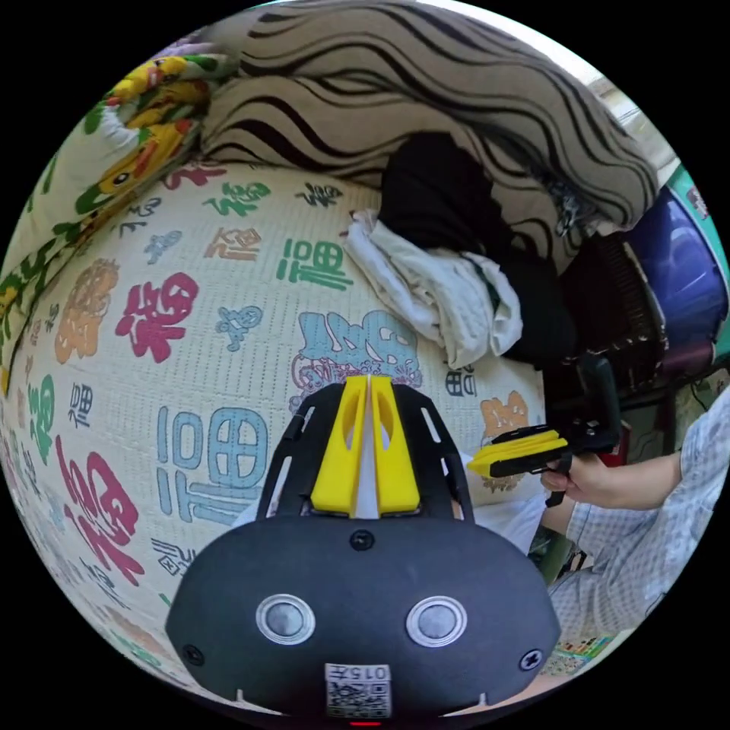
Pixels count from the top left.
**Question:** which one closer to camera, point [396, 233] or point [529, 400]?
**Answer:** point [396, 233]

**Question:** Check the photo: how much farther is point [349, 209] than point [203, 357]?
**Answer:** about 15.0 centimetres

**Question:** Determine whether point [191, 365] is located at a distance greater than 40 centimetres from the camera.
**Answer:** nope

